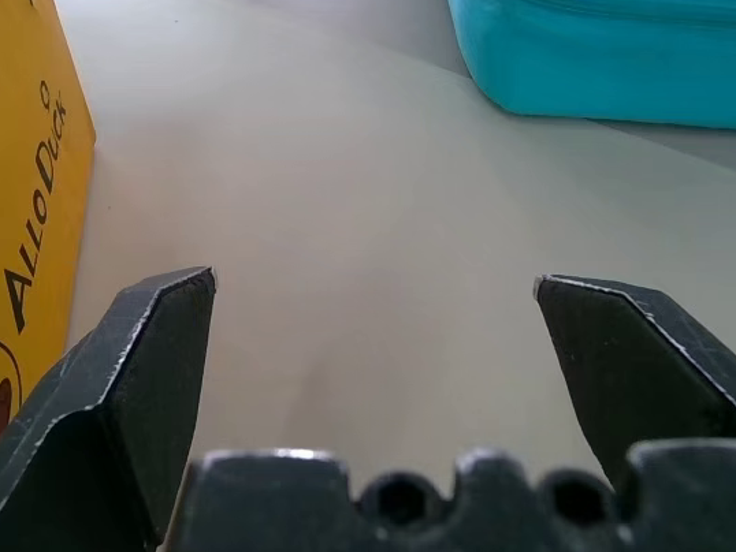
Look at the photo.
Query: Which is further off, the surface at (402, 425) or the surface at (86, 196)?
Result: surface at (86, 196)
Query: Where along the depth axis is the surface at (691, 11), counting from the camera? (Unit: cm)
Result: 18.4
Query: At what distance from the camera does the surface at (0, 104) appear? (Unit: cm)
Result: 11.9
Query: Pick the farther one: the surface at (727, 11) or the surface at (590, 294).
Result: surface at (727, 11)
Query: Give me the depth of the surface at (577, 375). (Unit: cm)
Result: 9.3
Query: What is the true 3D distance from the surface at (0, 104) to the surface at (577, 375)? (Unit: cm)
Result: 13.6
Query: what is distance between the surface at (727, 11) and the surface at (402, 425)
(Unit: cm)
Result: 17.4
